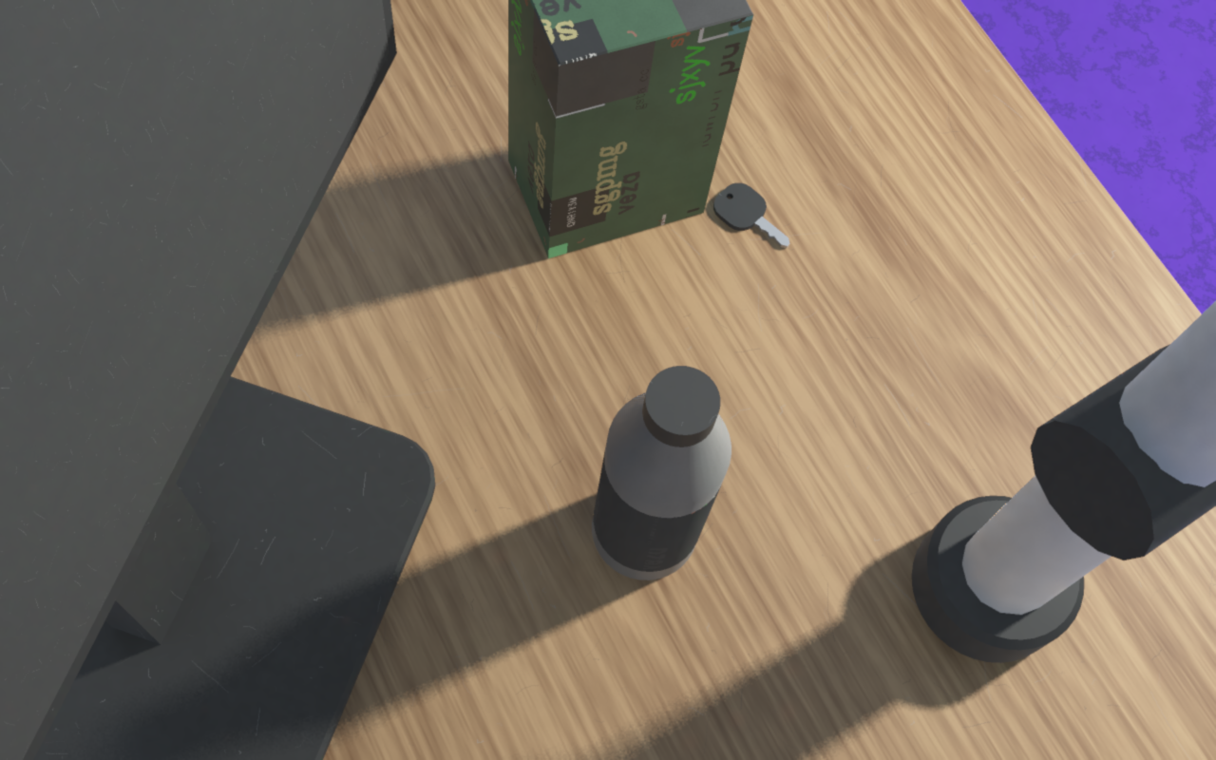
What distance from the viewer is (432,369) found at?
69.5 centimetres

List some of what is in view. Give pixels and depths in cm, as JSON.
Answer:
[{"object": "bottle", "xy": [660, 474], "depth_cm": 54.2}, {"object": "key", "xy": [746, 211], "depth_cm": 74.6}]

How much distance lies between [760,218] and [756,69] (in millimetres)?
107

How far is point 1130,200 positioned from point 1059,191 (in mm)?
845

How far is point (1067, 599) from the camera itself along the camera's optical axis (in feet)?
2.065

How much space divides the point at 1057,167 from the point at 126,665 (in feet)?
1.895

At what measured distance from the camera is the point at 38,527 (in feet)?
1.424

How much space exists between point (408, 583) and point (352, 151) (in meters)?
0.256

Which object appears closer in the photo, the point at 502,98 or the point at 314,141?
the point at 314,141

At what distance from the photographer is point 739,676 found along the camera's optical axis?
0.638 meters

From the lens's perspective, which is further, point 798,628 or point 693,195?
point 693,195

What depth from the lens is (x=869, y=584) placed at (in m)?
0.662

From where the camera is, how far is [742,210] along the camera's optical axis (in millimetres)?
746

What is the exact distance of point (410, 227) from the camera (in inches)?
28.76

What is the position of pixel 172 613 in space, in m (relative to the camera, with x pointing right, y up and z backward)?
(-0.204, -0.109, -0.617)

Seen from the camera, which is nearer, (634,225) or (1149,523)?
(1149,523)

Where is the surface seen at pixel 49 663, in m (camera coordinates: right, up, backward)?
(-0.203, -0.103, -0.478)

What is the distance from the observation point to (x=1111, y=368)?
72.4 cm
